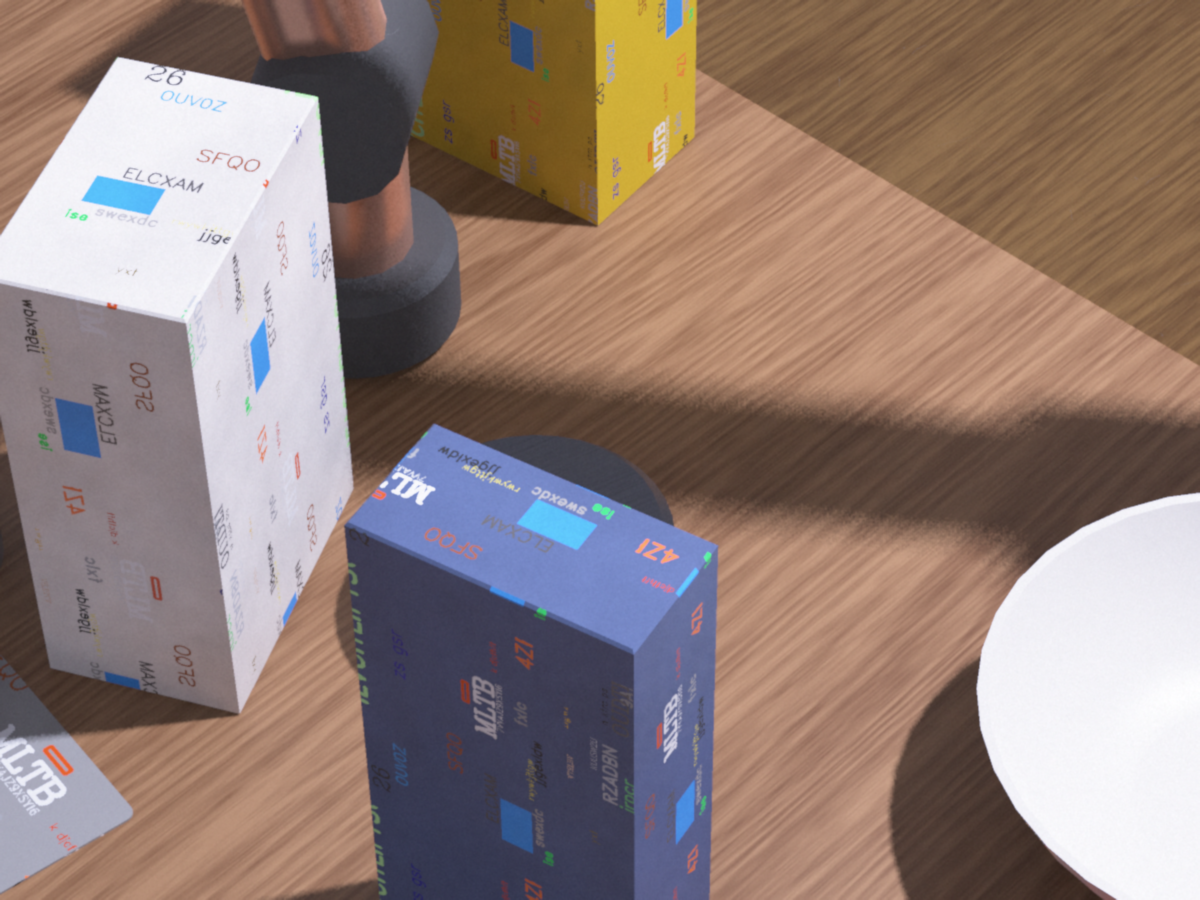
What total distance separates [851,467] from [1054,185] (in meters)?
1.236

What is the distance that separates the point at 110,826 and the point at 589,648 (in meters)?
0.236

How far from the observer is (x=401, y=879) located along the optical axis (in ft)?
2.883

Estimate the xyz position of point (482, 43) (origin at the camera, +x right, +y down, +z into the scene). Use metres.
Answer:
(-0.039, -0.136, 1.102)

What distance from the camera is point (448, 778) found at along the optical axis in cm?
83.3

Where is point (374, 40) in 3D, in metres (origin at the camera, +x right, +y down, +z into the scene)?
(-0.069, -0.125, 1.000)

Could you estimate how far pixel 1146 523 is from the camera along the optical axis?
965 millimetres

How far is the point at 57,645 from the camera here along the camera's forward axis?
0.977m

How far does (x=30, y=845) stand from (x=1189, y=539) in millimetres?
350

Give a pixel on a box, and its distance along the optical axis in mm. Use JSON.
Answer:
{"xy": [174, 380], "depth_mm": 876}

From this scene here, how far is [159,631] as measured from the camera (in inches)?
37.68

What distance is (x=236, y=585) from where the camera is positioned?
94.5 cm

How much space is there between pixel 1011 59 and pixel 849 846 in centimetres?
147.0

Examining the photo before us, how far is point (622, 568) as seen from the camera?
30.45 inches

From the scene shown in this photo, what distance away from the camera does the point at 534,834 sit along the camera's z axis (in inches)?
32.62

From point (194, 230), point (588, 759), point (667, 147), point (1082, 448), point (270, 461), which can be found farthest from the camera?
point (667, 147)

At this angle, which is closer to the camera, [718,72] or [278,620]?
[278,620]

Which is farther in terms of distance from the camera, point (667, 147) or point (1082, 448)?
point (667, 147)
